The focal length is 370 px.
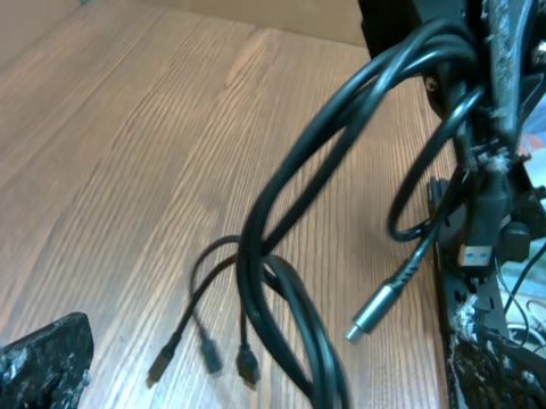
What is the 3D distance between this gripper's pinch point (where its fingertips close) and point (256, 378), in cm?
31.3

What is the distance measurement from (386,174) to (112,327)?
1.420 ft

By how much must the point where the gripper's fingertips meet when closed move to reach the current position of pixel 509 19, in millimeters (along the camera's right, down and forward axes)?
(72, -91, 17)

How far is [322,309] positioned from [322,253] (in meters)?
0.07

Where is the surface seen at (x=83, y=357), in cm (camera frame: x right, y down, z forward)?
(-4.6, 3.8, 9.1)

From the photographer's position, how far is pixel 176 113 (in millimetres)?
616

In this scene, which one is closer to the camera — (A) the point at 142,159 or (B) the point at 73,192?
(B) the point at 73,192

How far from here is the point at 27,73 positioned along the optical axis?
2.103 feet

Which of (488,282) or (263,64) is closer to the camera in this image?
(488,282)

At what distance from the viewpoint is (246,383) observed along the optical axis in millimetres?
369

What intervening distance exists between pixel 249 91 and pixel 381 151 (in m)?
0.26

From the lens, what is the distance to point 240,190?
1.728 ft

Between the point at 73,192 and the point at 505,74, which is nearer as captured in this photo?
the point at 505,74

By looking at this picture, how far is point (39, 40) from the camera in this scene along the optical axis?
710 millimetres

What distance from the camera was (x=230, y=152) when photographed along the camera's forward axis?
571mm

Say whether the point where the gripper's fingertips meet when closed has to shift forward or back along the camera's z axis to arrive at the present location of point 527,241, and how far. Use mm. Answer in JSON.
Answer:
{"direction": "forward", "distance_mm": 245}

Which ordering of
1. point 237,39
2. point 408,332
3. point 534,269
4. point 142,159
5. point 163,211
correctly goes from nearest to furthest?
point 408,332 → point 163,211 → point 142,159 → point 237,39 → point 534,269

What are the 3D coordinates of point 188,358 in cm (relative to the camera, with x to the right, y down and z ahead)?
(-8.7, 15.8, 37.9)

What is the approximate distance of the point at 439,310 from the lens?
0.44 metres

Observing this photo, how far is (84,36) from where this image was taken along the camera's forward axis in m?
0.73

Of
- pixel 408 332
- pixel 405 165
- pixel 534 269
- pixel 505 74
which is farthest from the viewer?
pixel 534 269

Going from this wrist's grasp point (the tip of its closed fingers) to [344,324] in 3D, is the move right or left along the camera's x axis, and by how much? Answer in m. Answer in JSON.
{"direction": "right", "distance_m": 0.080}

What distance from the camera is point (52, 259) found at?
43.1 centimetres

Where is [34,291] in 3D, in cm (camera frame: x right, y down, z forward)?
(-26.0, 9.5, 40.5)

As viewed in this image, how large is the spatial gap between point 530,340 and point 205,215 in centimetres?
138.5

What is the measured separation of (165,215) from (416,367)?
35.0 cm

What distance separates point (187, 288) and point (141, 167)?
205 millimetres
